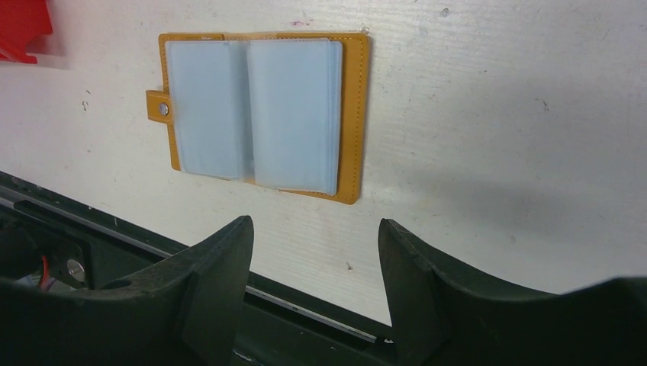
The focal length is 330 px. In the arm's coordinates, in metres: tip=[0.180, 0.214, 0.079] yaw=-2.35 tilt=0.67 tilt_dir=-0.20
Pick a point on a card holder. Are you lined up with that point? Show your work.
Card holder: pixel (262, 114)
Spot straight below the gripper: (360, 177)
Gap right in the image ~ -0.066 m
Gap up in the image ~ 0.037 m
Image right, in the arm's axes = (cos(yaw), sin(yaw)) = (cos(-2.35), sin(-2.35)) = (-0.703, -0.711)
Image up, in the arm's axes = (-sin(yaw), cos(yaw)) = (0.711, -0.703)
Move = gap right * image right + gap up * image up = -0.066 * (-0.703, -0.711) + 0.037 * (0.711, -0.703) = (0.073, 0.021) m
Goal = tip + move = (0.180, 0.214) + (0.073, 0.021) = (0.253, 0.235) m
Distance to move = sqrt(0.073**2 + 0.021**2) = 0.076 m
Lined up (within 0.02 m)? 0.076 >= 0.02, so no
